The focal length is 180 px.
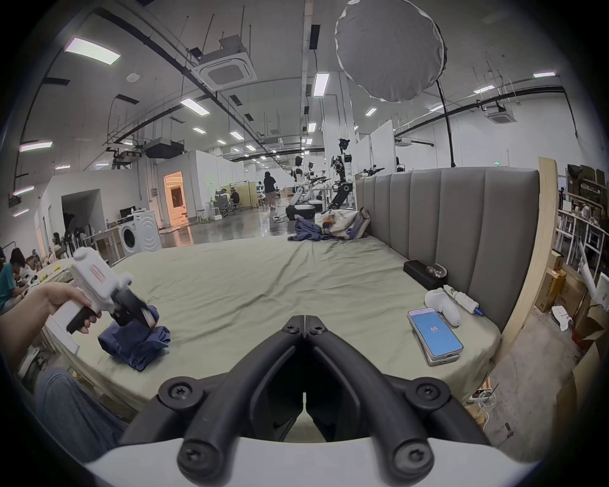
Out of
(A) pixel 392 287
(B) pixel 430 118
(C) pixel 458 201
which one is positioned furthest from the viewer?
(B) pixel 430 118

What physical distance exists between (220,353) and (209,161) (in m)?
8.456

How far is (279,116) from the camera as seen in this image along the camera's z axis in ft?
22.653

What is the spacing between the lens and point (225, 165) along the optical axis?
7.086m

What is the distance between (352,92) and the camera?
16.804ft

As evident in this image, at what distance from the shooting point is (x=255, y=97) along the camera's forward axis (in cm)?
549.5

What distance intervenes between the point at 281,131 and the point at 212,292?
28.698 ft

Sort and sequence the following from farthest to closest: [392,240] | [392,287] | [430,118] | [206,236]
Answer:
[430,118], [206,236], [392,240], [392,287]

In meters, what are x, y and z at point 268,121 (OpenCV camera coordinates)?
(-1.663, -5.687, 7.027)

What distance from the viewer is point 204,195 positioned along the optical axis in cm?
651.3

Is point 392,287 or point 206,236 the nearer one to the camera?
point 392,287

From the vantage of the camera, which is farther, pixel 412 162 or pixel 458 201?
pixel 412 162

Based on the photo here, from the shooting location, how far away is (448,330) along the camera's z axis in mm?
276

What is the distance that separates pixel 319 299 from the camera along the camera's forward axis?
49.0 cm

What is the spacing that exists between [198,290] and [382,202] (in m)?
0.892

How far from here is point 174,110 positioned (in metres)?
3.246

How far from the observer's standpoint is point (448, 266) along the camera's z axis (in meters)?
0.429

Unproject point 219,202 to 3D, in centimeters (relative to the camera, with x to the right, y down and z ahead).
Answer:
(-330.0, -160.8, 637.5)

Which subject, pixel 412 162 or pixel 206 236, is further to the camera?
pixel 412 162

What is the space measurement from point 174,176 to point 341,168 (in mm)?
7316

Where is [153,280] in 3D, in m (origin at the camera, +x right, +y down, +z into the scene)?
(-0.719, 0.173, 0.657)

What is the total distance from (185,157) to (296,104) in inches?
203.13

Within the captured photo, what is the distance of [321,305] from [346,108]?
6.963 metres
